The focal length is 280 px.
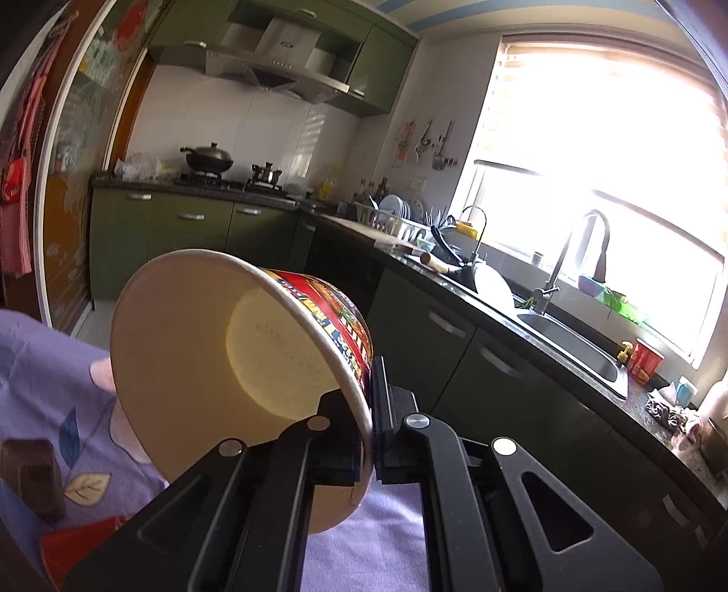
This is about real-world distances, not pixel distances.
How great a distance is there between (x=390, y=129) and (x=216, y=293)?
77.28 inches

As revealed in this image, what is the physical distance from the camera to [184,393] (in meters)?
0.13

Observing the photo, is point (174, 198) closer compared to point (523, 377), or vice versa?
point (523, 377)

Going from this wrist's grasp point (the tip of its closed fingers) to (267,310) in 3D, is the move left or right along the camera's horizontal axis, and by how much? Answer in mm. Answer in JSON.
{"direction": "left", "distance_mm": 53}

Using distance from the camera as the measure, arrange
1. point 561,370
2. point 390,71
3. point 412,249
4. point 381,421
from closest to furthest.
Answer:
point 381,421 → point 561,370 → point 412,249 → point 390,71

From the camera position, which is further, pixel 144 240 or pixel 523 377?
pixel 144 240

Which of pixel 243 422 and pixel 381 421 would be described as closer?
pixel 381 421

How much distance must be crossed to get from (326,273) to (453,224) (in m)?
0.65

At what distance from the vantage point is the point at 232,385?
0.15 meters

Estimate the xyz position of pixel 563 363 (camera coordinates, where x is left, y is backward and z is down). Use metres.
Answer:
(-0.400, -0.441, 0.124)

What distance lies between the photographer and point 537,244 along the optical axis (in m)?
1.06

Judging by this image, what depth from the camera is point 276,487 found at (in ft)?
0.17

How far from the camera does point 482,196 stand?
1303 mm

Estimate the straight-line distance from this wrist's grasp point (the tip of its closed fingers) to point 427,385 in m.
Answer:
0.65

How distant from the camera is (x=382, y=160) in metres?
1.74

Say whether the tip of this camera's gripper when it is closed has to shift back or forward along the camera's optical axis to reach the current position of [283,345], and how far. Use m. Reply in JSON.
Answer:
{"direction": "forward", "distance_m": 0.025}

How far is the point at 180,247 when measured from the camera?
1.26 meters

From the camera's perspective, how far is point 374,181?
1.76 m

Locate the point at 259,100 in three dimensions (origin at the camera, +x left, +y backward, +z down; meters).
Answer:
(0.710, -1.499, -1.396)

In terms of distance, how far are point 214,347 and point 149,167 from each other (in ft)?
5.80

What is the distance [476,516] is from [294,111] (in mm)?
2216

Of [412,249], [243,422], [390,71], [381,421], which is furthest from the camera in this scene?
[390,71]

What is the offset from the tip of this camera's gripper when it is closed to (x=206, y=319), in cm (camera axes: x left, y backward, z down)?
(8.5, -0.6, -2.6)

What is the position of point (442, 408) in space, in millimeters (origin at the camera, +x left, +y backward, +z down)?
(-214, -675, 282)

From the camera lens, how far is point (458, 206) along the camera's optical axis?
4.501ft

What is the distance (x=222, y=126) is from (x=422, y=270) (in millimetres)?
1689

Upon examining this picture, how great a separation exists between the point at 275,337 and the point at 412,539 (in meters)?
0.18
